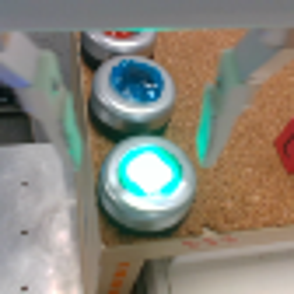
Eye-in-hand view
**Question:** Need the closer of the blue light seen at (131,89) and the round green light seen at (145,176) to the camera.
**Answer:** Of the round green light seen at (145,176) and the blue light seen at (131,89), the one nearer the lens is the round green light.

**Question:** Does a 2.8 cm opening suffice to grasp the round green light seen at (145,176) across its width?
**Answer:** no

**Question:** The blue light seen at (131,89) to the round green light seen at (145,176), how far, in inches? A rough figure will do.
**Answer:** As the crow flies, the blue light seen at (131,89) to the round green light seen at (145,176) is 3 in.

